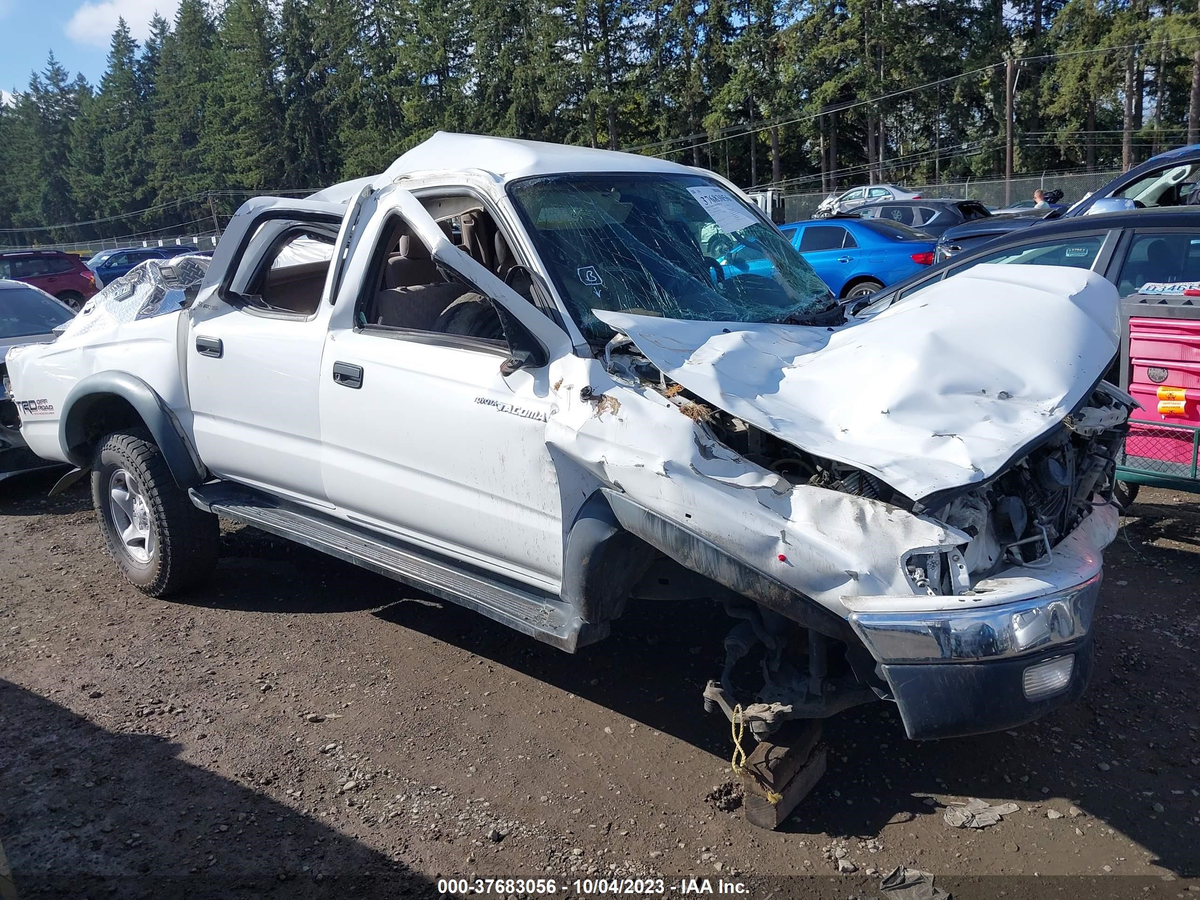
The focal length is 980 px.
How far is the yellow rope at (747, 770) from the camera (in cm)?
321.3
